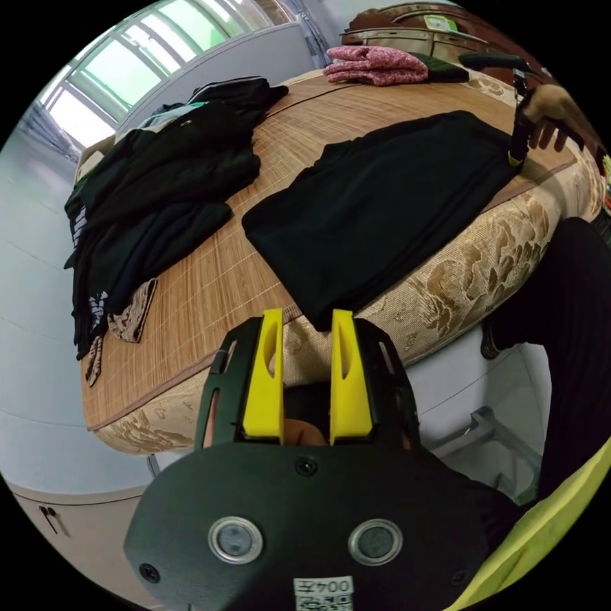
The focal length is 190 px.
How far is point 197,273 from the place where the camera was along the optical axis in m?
0.311

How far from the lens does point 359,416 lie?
0.064 m

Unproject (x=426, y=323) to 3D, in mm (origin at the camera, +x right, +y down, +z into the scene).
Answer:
(138, 19, 196)

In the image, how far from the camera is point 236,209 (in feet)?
1.118

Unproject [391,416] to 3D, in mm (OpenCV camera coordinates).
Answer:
(33, 42, 62)

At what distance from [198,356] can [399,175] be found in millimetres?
377

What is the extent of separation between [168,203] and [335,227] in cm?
37.4

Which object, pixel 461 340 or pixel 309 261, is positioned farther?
pixel 461 340

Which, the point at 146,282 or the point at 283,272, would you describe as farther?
the point at 146,282

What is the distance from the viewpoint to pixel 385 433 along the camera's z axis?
0.186 feet

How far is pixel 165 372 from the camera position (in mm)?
263

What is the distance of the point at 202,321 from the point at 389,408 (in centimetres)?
27.2

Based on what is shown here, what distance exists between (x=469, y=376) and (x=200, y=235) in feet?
3.143

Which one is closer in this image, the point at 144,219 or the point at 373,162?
the point at 373,162

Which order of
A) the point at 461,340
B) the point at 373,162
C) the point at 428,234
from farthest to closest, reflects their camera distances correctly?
the point at 461,340, the point at 373,162, the point at 428,234

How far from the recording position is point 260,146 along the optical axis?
43.2 cm

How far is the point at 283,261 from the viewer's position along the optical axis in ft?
0.747

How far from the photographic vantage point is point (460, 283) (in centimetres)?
17.7

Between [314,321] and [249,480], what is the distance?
0.509ft

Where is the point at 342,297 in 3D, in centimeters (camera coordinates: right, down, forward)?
(3.6, -0.8, 18.4)

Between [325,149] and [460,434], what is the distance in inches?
35.93

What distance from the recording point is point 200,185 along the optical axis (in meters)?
0.330

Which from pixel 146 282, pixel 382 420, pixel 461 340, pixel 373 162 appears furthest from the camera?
pixel 461 340
